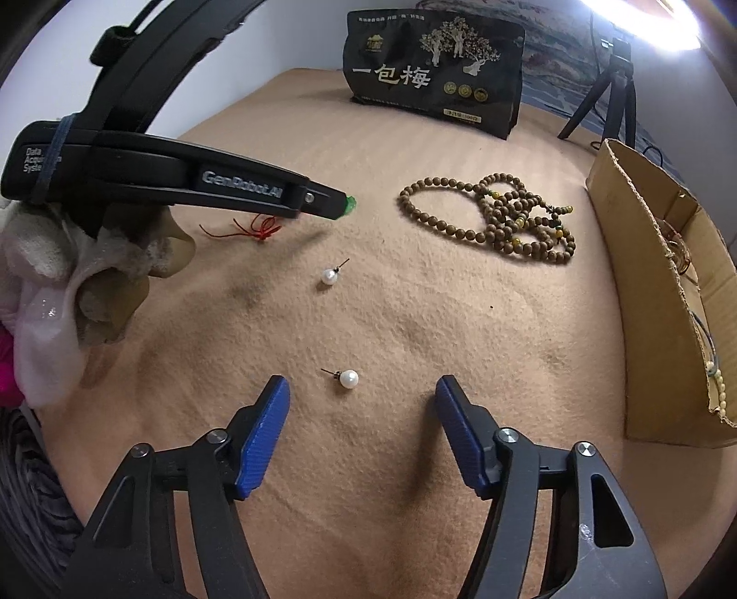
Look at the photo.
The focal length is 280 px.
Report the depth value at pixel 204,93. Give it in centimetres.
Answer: It's about 34.8 cm away.
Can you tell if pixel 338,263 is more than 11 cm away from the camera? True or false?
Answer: True
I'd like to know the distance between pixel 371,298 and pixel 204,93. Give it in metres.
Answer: Around 0.522 m.
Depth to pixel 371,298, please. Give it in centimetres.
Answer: Roughly 15.3 cm.
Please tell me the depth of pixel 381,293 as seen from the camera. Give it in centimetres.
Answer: Pixel 381,293 sits about 15.4 cm away.
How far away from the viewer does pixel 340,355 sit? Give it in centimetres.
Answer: I'd estimate 13.7 cm.
